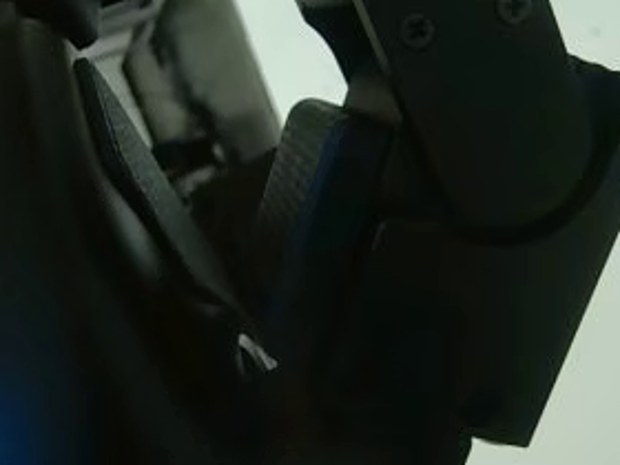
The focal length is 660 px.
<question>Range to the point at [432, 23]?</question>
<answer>6.9 cm</answer>
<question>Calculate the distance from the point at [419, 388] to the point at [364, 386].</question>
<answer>0.7 cm</answer>
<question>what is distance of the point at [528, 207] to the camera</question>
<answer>7.5 cm</answer>
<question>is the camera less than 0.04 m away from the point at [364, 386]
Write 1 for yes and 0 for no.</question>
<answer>0</answer>
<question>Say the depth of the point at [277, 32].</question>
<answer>59.0 cm</answer>
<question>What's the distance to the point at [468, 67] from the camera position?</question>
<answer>7.0 cm</answer>
